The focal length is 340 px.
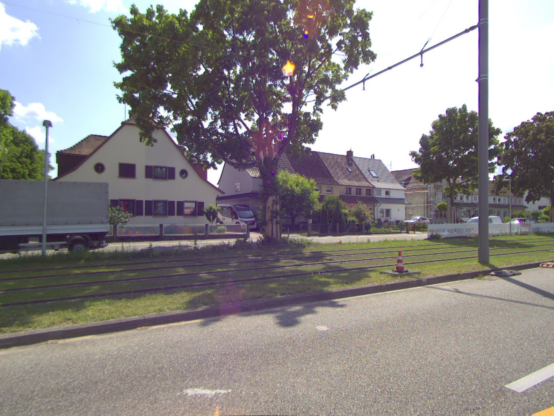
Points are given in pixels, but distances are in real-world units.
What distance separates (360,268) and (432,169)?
62.8 feet

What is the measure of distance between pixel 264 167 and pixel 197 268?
9.21 m

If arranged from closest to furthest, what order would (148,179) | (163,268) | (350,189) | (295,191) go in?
(163,268) → (148,179) → (295,191) → (350,189)

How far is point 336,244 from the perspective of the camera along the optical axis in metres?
17.3

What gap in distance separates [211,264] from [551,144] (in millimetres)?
37032

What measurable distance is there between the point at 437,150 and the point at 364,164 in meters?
26.3

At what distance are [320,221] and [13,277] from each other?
24313 millimetres

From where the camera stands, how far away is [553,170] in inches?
1409

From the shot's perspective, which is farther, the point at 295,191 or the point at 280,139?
the point at 295,191

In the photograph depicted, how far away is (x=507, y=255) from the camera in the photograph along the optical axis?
12.6m

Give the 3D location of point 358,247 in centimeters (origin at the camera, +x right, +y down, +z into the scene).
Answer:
(384, 180, 1621)

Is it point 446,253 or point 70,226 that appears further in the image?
point 446,253

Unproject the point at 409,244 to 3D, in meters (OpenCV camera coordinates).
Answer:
(6.82, 1.84, 17.92)

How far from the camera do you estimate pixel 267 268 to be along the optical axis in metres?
9.82

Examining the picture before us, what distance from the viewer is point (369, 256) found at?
42.1ft

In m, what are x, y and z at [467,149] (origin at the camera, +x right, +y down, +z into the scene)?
(13.74, -4.05, 25.29)

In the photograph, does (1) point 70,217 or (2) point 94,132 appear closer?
(1) point 70,217

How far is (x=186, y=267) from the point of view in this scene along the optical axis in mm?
9700

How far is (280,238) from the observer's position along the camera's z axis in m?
17.5

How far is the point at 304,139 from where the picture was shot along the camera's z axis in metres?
19.4

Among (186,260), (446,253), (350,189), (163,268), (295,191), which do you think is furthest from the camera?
(350,189)

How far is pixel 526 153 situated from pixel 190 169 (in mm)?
35011

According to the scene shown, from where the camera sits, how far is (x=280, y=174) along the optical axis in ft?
120
